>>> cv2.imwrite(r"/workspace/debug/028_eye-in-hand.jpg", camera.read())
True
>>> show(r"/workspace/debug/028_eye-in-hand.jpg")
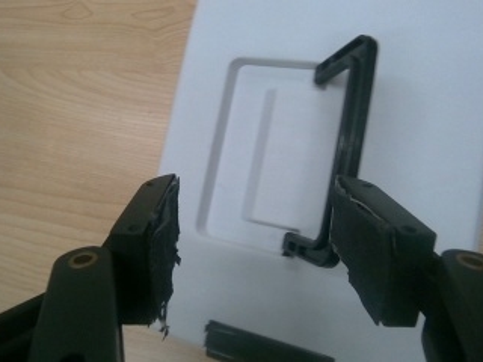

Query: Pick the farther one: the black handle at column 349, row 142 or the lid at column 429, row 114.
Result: I think the lid.
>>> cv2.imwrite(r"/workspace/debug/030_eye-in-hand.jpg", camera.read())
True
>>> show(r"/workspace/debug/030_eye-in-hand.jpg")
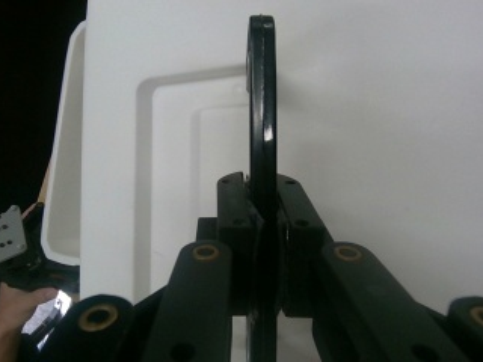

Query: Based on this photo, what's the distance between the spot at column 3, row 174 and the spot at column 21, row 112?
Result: ~8.5 in
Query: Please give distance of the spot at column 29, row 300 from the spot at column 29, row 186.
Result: Around 35.5 in, point to point.
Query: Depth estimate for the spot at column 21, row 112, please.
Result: 41.7 in from the camera.
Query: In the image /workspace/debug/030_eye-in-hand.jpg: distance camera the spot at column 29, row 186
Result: 44.5 in, roughly.
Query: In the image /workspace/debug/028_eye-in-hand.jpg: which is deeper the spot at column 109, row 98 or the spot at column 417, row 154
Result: Probably the spot at column 109, row 98.
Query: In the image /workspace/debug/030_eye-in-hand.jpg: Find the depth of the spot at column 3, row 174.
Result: Close to 41.6 in.
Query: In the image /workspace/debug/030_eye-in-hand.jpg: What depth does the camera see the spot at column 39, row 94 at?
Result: 42.9 in.
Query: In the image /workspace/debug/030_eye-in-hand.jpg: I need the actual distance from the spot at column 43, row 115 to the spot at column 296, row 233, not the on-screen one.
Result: Somewhere around 50.4 in.
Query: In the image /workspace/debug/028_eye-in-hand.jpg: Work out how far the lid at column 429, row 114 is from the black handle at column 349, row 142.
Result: roughly 2.4 in
